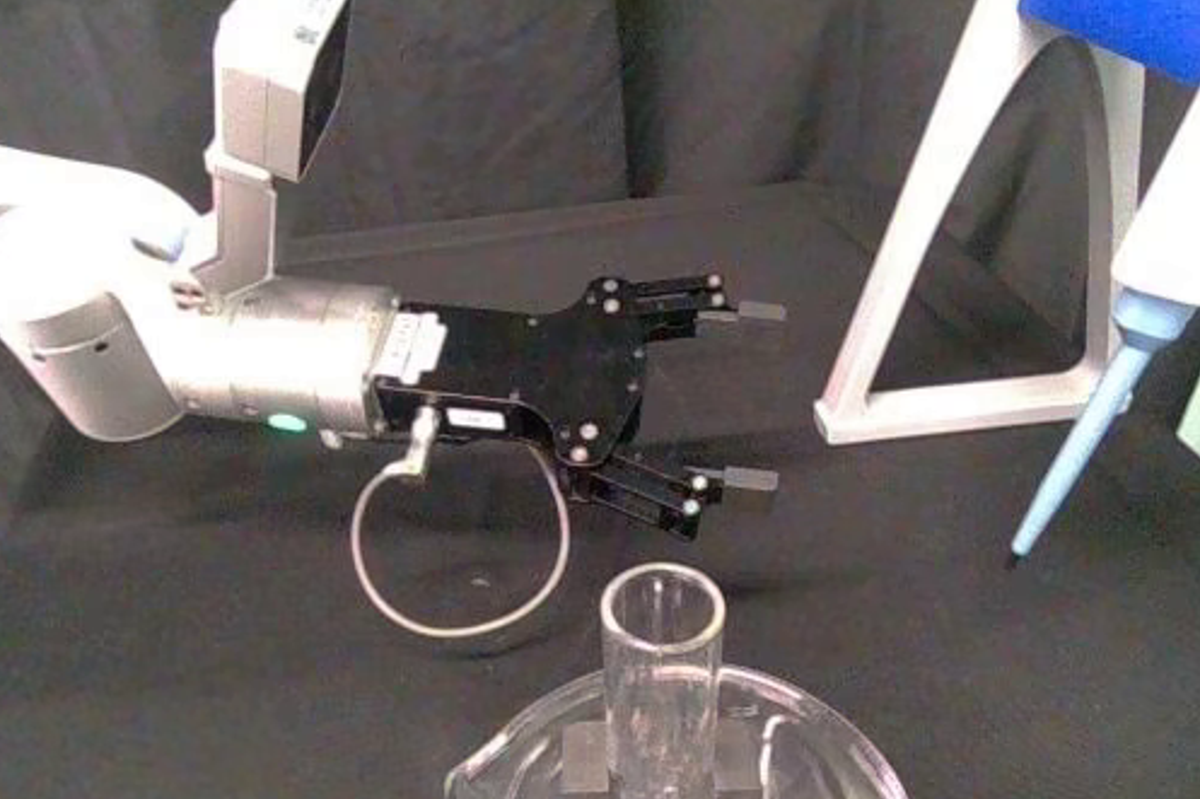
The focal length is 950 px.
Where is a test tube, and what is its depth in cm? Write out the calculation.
Location: (665, 611)
Opposite edges: (607, 753), (713, 753)
Size in pixels = 713 - 607 = 106 px
True size ≈ 1.6 cm
Depth = focal length * true size / size in pixels = 950 * 1.6 / 106 = 14.3 cm
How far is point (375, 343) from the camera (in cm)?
35.2
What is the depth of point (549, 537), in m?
0.447
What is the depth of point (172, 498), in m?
0.489
